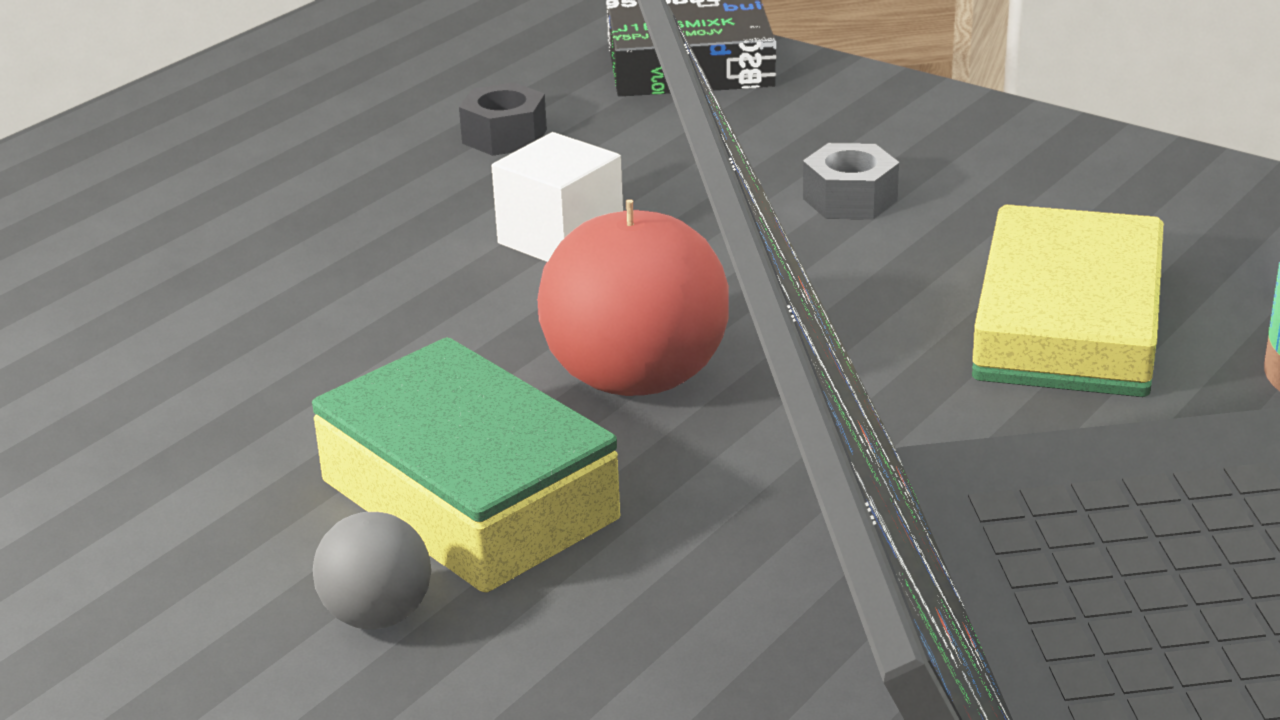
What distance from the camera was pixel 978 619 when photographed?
65.7 cm

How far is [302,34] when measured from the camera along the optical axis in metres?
1.139

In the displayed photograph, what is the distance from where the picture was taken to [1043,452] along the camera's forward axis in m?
0.738

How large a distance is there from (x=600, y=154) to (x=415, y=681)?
317 millimetres

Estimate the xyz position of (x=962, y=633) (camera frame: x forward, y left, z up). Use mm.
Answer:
(546, -88, -75)

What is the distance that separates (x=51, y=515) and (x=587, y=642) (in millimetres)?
218

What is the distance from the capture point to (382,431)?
0.719 m

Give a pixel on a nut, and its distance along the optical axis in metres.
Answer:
[850, 181], 0.915 metres

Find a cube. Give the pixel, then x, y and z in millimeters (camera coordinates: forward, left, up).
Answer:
[553,192], at (876, 38, 73)

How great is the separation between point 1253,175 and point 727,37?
0.905 feet

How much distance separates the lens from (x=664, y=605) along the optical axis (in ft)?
2.257

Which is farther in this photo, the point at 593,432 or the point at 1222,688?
the point at 593,432

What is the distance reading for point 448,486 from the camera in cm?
68.8

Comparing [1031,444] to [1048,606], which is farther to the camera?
[1031,444]

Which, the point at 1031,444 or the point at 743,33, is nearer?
the point at 1031,444

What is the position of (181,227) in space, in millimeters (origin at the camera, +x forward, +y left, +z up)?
(941, 216, 62)

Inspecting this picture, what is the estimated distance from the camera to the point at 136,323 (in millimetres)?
865

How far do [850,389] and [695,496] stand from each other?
16.3 cm

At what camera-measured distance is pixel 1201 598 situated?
0.661 meters
